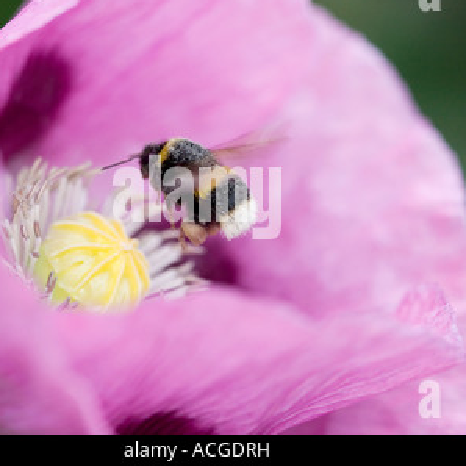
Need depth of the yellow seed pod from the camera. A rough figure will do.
~23 centimeters.

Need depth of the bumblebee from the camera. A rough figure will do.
~24 centimeters.

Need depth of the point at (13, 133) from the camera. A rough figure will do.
~25 centimeters.

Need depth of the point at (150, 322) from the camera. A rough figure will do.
~18 centimeters.

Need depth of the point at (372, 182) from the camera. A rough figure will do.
~26 centimeters.

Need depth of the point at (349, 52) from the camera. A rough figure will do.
~26 centimeters.

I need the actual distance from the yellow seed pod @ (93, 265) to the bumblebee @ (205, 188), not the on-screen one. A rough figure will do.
~2 centimeters.

